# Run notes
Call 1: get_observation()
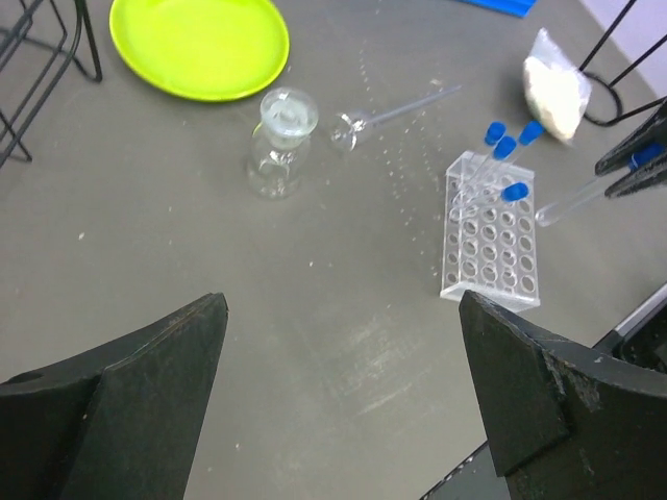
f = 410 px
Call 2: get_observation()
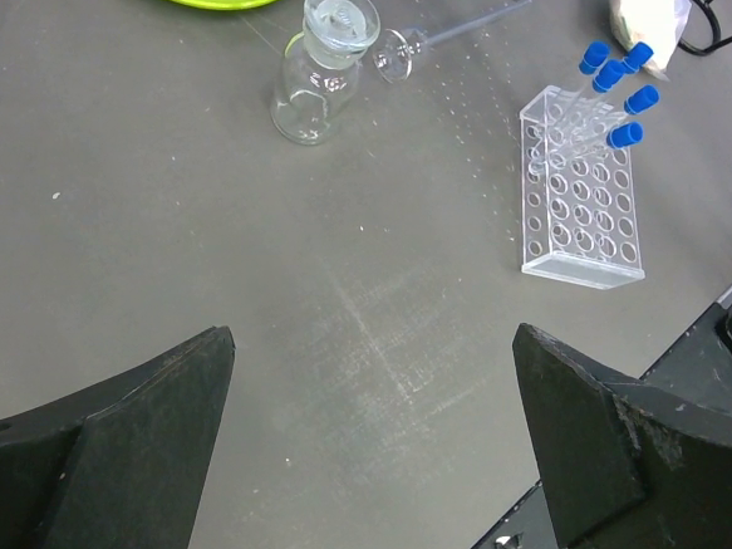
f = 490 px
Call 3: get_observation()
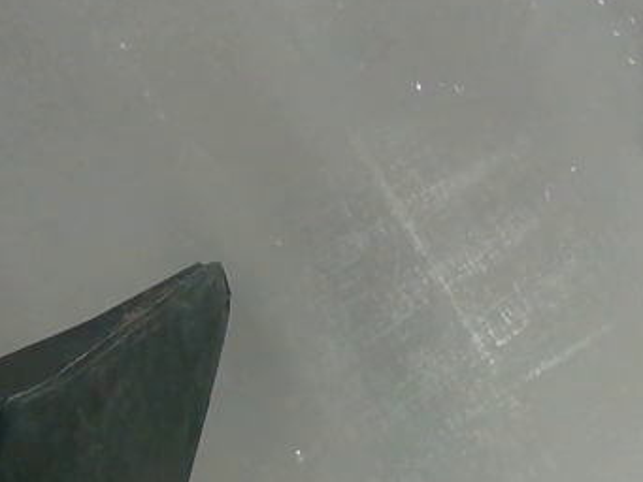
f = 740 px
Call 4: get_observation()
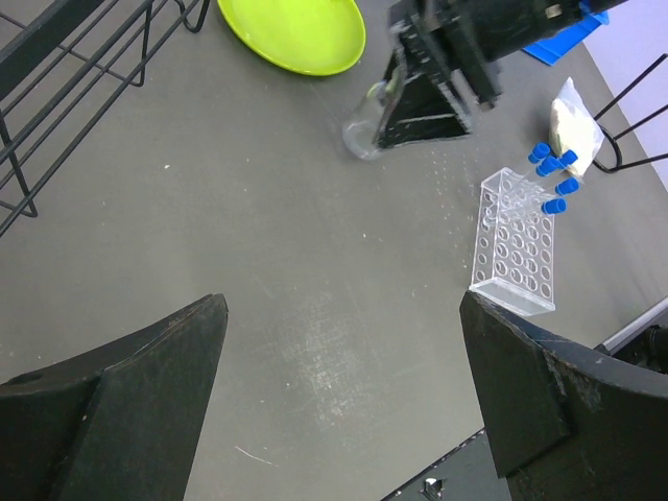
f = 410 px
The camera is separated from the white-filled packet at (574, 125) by 49.9 cm.
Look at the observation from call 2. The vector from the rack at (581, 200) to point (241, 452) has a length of 26.8 cm.
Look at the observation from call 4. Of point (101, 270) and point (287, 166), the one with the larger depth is point (287, 166).
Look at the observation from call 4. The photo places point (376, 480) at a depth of 29.6 cm.
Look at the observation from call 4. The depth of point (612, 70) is 66.5 cm.
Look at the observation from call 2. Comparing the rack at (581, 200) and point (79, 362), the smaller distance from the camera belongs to point (79, 362).
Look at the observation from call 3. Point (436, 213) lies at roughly 27.9 cm from the camera.
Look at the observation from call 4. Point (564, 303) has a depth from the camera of 44.3 cm.
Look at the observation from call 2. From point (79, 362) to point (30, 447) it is 20.1 cm.
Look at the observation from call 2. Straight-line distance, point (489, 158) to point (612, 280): 12.2 cm.
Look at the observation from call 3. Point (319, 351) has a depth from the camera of 26.5 cm.
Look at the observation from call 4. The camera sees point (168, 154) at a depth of 30.9 cm.
